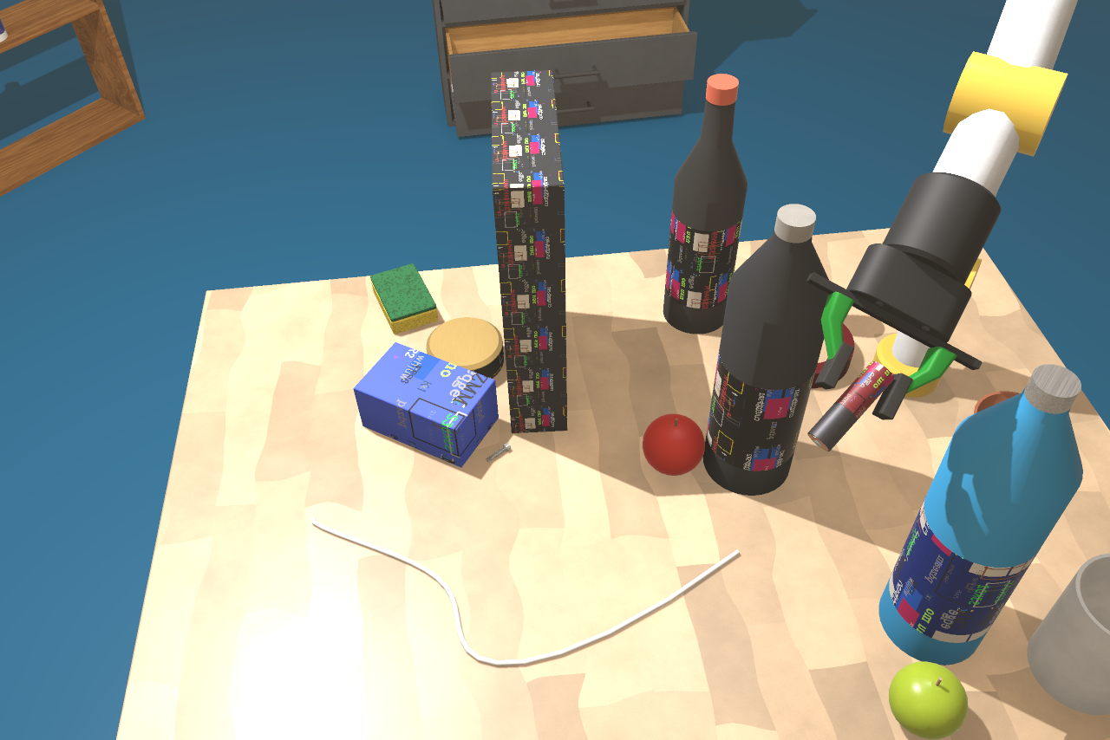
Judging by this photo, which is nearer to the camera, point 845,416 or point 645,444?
point 845,416

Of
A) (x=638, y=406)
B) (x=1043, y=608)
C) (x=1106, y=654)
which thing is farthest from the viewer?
(x=638, y=406)

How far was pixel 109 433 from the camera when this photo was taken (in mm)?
1810

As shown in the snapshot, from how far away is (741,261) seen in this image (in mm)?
1191

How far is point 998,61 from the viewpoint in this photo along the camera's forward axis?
62.6 centimetres

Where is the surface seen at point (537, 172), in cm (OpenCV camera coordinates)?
(-1.5, -16.5, 79.1)

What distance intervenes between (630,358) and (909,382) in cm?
48.3

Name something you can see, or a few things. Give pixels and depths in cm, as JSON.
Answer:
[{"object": "sponge", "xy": [404, 298], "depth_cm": 111.4}, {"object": "bottle", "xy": [706, 218], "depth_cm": 98.2}]

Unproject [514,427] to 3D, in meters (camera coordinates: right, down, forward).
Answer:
(-0.042, 0.061, 0.995)

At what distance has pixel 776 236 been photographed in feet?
2.480

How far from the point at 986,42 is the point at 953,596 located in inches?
100.65

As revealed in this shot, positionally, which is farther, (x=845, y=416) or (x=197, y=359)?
(x=197, y=359)

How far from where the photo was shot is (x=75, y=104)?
2.653m

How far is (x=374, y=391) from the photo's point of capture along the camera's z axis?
0.965 metres

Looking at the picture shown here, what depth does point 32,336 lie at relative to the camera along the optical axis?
2.001 m

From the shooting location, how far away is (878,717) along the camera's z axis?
2.571 ft

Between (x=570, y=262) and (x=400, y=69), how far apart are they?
1790 mm

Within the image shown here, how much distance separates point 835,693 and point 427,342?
0.549 m
